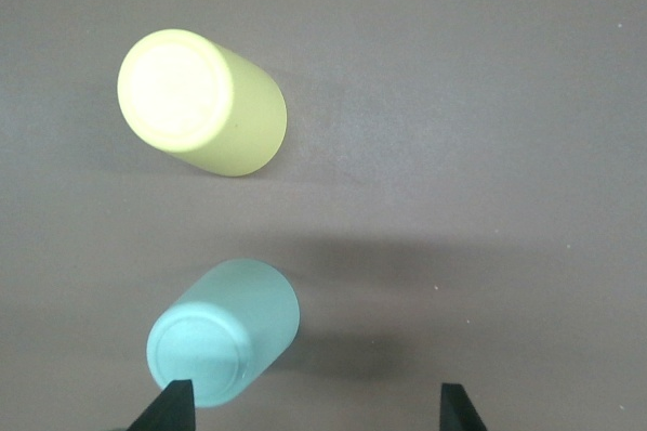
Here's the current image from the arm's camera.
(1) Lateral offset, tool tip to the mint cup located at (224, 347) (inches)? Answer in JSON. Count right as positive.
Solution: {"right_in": -2.0}
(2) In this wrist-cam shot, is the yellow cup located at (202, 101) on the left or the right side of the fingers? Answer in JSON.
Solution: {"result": "left"}
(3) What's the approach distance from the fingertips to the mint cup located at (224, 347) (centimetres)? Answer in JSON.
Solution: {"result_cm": 4.5}
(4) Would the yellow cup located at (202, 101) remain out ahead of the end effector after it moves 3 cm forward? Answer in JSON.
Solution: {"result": true}
